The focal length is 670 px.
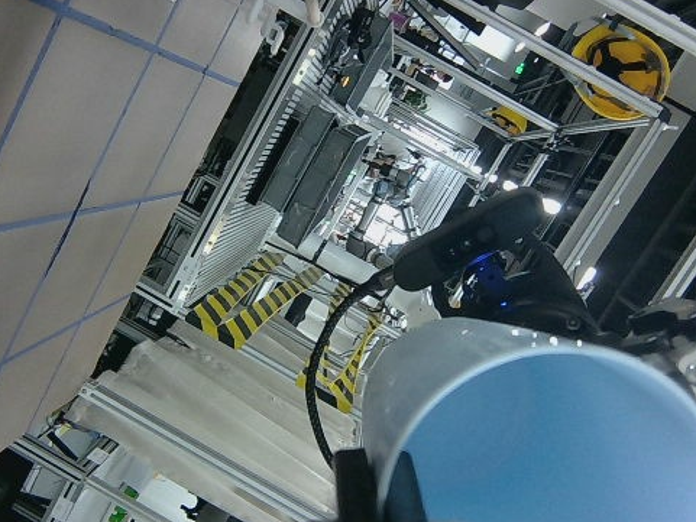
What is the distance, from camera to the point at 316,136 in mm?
2080

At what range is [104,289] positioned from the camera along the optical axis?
1.194 metres

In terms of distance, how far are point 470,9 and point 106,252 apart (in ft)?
3.924

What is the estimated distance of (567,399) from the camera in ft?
0.622

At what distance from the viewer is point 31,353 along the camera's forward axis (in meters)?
1.011

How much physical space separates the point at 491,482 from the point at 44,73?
58.9 centimetres

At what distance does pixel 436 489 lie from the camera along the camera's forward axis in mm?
208

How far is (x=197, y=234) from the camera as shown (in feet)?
6.389

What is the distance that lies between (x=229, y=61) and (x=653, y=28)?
29.37 inches

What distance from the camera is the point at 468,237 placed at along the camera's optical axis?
0.361m

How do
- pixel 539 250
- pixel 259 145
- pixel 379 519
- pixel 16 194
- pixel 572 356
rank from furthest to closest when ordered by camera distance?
pixel 259 145
pixel 16 194
pixel 539 250
pixel 572 356
pixel 379 519

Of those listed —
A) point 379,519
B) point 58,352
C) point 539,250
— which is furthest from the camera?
point 58,352

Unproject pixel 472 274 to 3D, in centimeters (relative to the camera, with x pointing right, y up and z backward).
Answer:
(6.8, -0.7, -37.1)

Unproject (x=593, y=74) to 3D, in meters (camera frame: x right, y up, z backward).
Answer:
(0.635, 0.483, -1.755)

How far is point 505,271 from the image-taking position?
1.262 ft

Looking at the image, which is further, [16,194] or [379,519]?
[16,194]

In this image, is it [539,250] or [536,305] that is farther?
[539,250]

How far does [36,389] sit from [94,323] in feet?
0.548

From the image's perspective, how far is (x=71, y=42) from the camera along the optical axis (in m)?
0.642

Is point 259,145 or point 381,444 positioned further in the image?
point 259,145

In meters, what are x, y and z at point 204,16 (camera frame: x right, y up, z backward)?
(-0.203, 0.347, -0.939)

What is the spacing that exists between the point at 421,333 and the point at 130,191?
0.922 m

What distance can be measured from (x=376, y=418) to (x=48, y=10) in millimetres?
555
